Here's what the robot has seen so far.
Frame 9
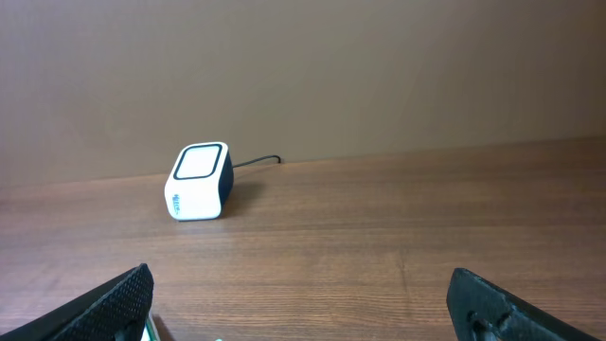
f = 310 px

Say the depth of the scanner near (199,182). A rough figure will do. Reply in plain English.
The camera is 477mm from the scanner near (199,182).
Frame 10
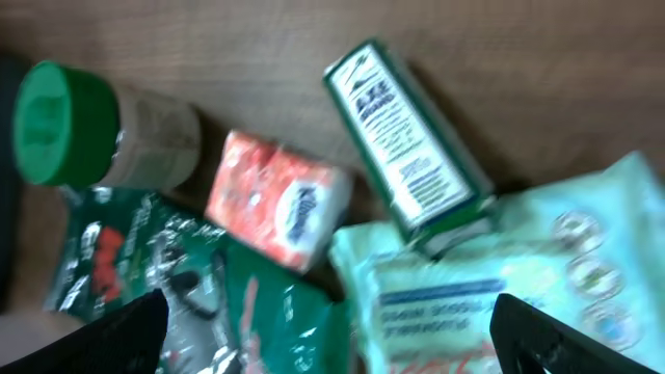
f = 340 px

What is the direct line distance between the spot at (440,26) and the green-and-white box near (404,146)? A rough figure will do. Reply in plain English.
I'd say 76mm.
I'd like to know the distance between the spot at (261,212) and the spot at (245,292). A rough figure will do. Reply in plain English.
Estimated: 46mm.
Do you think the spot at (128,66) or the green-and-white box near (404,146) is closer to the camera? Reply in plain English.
The green-and-white box near (404,146) is in front.
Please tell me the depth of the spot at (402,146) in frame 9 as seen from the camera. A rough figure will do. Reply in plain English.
Looks like 619mm.
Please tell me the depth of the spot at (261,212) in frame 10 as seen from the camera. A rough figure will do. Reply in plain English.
Somewhere near 174mm.
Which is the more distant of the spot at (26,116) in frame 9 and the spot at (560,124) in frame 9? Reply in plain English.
The spot at (26,116) in frame 9 is further away.
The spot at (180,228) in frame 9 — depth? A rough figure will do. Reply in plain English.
The camera is 477mm from the spot at (180,228) in frame 9.
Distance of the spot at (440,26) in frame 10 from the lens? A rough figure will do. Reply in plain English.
I'd say 162mm.
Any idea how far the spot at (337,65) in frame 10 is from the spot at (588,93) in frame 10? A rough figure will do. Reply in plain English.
They're about 104mm apart.
